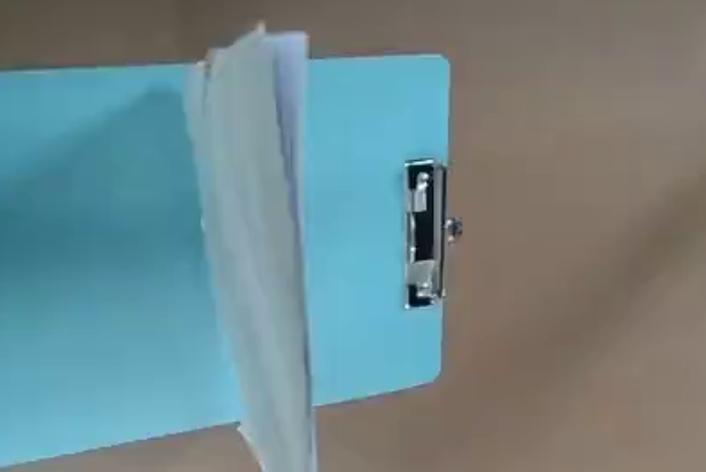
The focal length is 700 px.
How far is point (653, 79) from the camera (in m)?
0.478
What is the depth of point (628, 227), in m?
0.518
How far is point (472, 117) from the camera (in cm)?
44.2
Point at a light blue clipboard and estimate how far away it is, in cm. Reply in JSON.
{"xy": [45, 196], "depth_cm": 37.2}
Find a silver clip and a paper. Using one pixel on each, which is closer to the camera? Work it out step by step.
Silver clip: pixel (432, 228), depth ~ 45.7 cm
Paper: pixel (244, 94), depth ~ 17.3 cm
Depths: 17.3 < 45.7
Closer to the camera: paper
